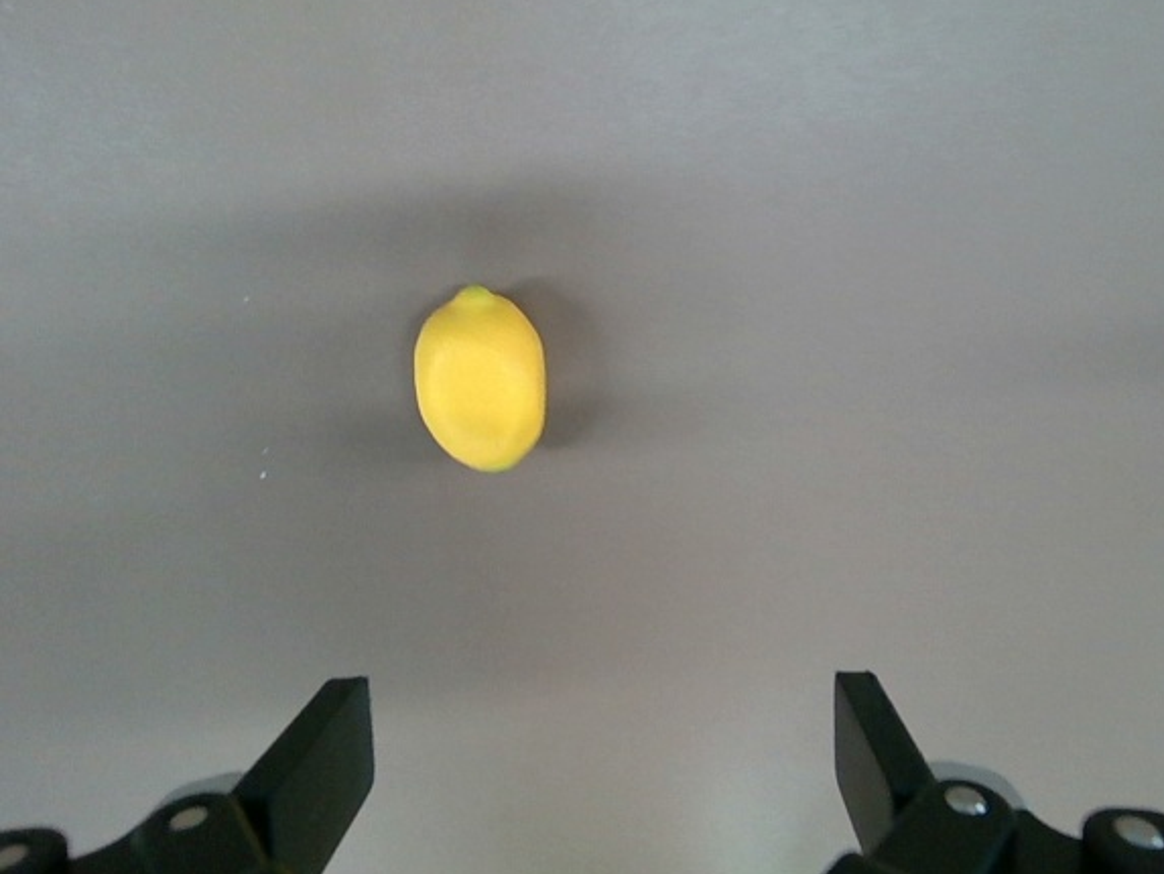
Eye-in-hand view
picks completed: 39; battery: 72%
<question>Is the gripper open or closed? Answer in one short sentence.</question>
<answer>The gripper is open.</answer>
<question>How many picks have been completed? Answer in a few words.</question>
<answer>39 picks</answer>
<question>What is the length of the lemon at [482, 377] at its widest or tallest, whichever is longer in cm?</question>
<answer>9.1</answer>
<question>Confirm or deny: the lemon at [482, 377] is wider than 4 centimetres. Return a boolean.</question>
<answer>true</answer>
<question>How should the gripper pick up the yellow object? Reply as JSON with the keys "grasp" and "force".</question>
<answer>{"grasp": "close the jaws around its middle from both sides", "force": "gentle"}</answer>
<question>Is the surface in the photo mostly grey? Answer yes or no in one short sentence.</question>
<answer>Yes, the surface is mostly grey.</answer>
